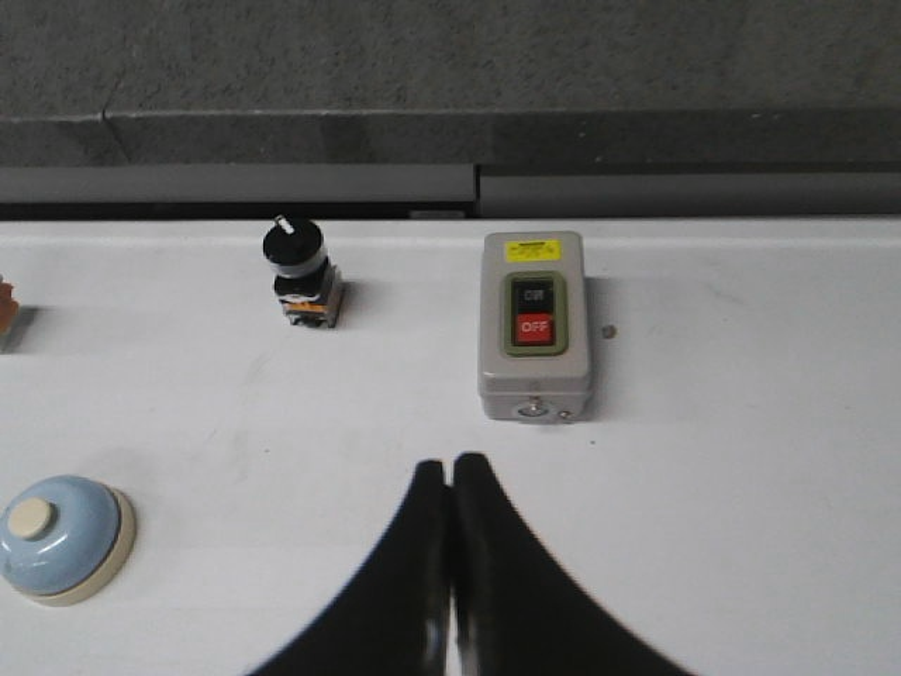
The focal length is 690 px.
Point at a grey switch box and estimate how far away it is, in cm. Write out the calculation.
Position in the image: (532, 317)
Edge pixels: (535, 233), (535, 421)
Size in the image = 421 - 233 = 188 px
True size ≈ 10.7 cm
Depth = focal length · true size / size in the image = 690 · 10.7 / 188 = 39.3 cm
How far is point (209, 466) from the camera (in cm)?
38.6
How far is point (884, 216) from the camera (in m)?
0.450
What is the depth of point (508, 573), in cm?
7.7
